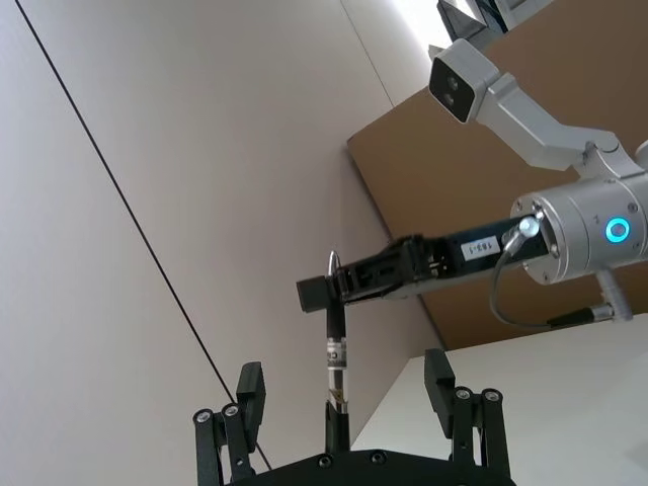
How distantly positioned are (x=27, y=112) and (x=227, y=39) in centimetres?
42.6

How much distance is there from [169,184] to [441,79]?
1.394ft

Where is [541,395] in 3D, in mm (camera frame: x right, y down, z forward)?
(328, 241, 601)

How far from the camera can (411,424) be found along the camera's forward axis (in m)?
0.652

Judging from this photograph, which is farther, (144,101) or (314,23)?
(314,23)

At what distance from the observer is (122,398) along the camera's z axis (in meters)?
0.439

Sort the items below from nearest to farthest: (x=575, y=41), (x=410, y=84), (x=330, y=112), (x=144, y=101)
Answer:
(x=144, y=101), (x=575, y=41), (x=330, y=112), (x=410, y=84)

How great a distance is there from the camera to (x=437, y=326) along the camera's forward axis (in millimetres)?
985

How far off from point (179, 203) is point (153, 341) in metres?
0.202

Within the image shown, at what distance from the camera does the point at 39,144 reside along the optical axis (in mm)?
466

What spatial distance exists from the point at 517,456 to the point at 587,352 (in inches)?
11.01

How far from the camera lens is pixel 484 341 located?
92.7cm

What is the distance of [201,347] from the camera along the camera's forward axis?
1.750 ft

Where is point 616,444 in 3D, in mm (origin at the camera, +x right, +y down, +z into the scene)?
(344, 247, 469)

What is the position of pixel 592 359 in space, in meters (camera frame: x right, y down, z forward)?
(0.440, 0.203, 0.650)

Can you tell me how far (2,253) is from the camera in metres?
0.405

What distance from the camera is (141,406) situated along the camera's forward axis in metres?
0.451

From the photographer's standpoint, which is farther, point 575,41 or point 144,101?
point 575,41

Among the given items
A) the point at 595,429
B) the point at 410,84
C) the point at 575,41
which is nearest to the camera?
the point at 595,429

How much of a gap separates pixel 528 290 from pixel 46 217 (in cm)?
85.3

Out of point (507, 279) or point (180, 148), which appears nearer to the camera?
point (180, 148)

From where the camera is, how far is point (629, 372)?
0.589 m

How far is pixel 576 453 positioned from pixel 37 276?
0.647 metres
